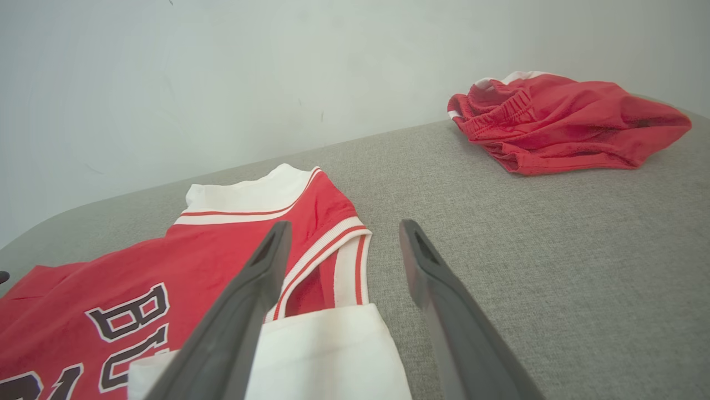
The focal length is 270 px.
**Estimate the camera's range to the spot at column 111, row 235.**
11.7 inches

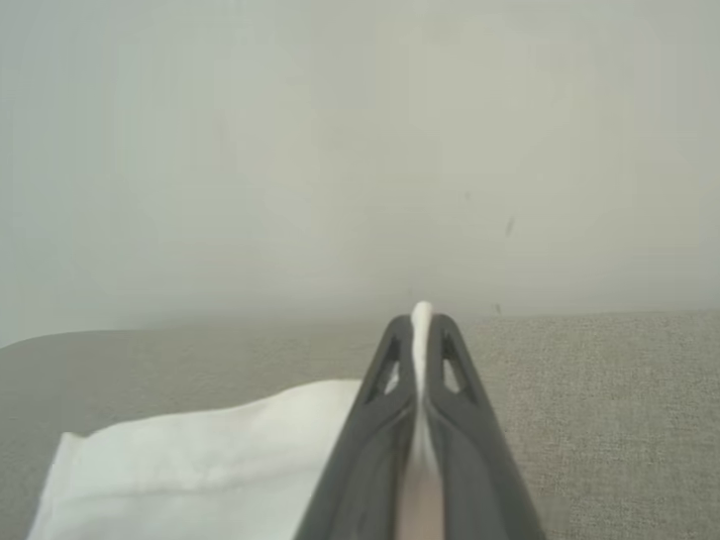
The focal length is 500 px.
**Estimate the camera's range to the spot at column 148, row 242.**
24.0 inches

